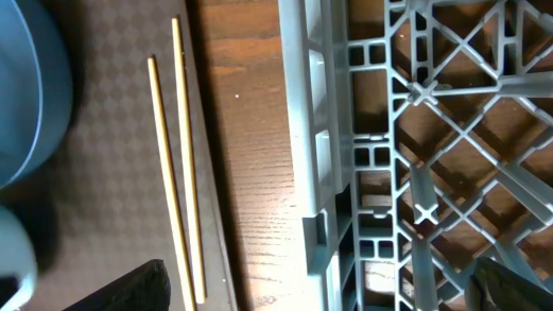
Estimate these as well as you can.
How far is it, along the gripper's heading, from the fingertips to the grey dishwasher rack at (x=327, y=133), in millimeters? 99mm
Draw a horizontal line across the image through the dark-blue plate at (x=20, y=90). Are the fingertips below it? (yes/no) yes
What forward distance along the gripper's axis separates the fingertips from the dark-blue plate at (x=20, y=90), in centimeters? 23.6cm
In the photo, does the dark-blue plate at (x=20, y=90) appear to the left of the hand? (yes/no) yes
